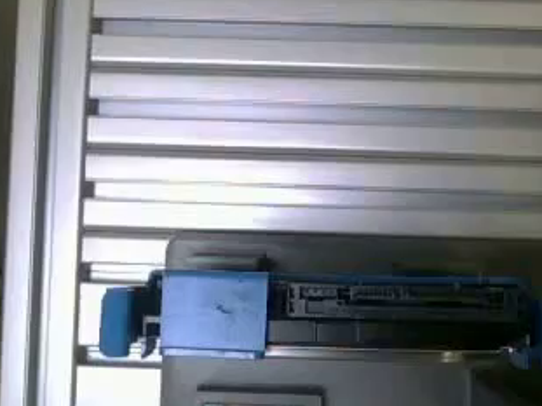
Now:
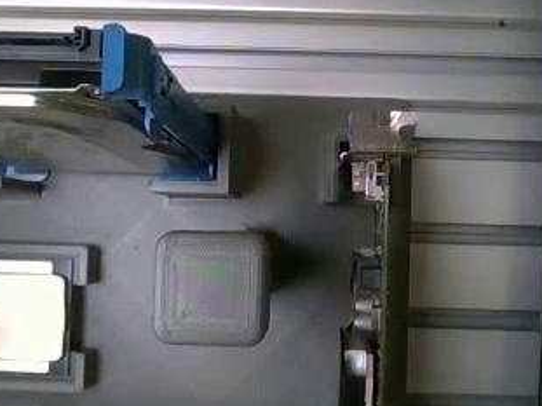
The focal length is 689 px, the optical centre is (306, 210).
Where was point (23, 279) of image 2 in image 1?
out of view
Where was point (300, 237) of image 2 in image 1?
[520, 380]
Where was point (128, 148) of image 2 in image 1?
hidden
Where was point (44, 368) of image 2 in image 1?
out of view
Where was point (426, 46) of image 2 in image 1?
out of view
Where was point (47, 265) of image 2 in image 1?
out of view
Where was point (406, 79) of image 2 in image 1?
out of view
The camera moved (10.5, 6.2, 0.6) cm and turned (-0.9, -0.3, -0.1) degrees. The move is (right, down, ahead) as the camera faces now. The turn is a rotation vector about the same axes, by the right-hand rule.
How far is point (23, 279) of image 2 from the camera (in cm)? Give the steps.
Match in image 1: out of view, so can't triangulate
Estimated depth: about 30.3 cm
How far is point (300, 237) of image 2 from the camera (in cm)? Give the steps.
Match in image 1: (520, 380)
Lens distortion: small
With the camera's turn undone = (520, 380) rotated by (0.9, 0.3, 0.1) degrees = (523, 369)
Parallax in x = 523 - 300 = 223 px
Pixels from centre = 523 - 306 = 217 px
Depth = (focal length * move right - pixels from centre * move ahead) / parallax = (689 * 10.5 - 217 * 0.6) / 223 = (7234.5 - 130.2) / 223 = 7104.3 / 223 = 31.9 cm
